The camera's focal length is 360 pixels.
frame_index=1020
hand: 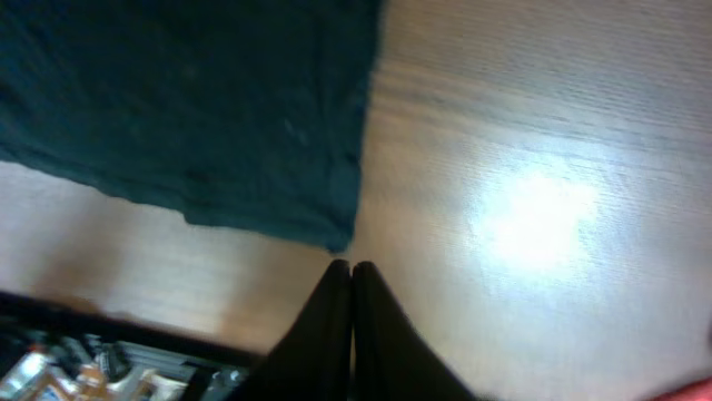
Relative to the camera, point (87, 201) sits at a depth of 0.306 meters.
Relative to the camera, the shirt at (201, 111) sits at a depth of 0.232 meters.
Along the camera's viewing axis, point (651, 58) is 0.173 meters out.
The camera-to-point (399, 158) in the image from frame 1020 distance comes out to 0.230 meters.
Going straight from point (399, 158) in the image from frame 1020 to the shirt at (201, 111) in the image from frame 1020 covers 0.131 meters.
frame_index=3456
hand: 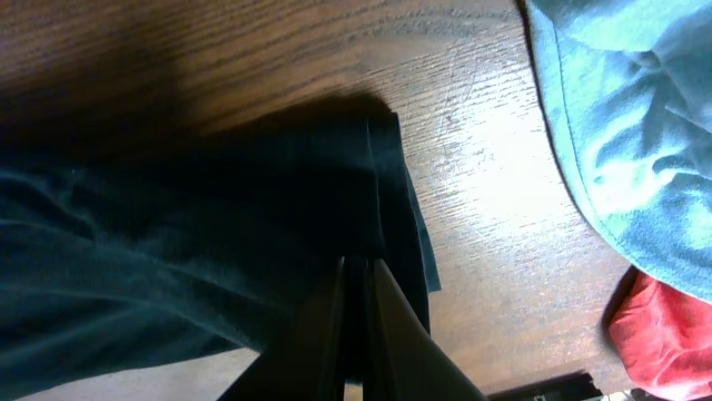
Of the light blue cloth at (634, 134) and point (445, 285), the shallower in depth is the light blue cloth at (634, 134).
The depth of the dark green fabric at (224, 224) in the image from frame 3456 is 0.165 meters.
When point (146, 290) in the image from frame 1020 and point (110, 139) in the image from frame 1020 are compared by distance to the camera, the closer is point (110, 139) in the image from frame 1020.
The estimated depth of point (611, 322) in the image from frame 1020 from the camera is 0.287 meters.
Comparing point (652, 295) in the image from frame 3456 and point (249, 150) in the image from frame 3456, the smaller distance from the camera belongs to point (249, 150) in the image from frame 3456.
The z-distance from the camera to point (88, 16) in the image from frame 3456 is 0.123 meters.
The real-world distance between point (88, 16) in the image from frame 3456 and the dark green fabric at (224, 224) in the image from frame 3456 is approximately 0.091 meters.
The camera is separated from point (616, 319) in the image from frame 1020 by 0.284 meters.
